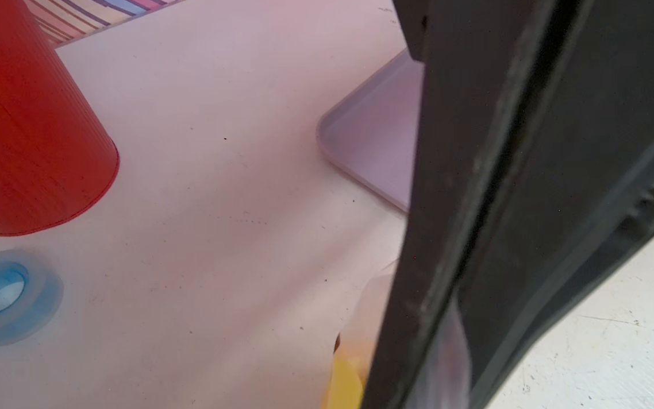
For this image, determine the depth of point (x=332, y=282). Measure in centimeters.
27.3 centimetres.
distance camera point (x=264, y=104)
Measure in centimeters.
38.8 centimetres.
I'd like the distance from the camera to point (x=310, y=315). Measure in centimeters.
26.0 centimetres.
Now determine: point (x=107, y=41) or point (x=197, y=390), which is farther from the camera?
Point (x=107, y=41).
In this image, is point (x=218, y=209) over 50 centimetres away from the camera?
No.
